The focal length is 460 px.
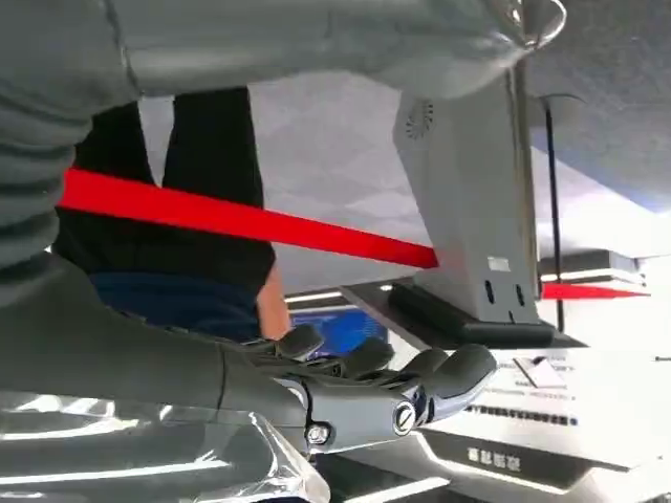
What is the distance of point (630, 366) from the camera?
15.957 ft

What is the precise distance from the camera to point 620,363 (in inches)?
189.69

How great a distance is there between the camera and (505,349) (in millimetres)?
840

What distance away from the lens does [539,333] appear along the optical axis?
930 mm

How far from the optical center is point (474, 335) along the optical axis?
0.810 m
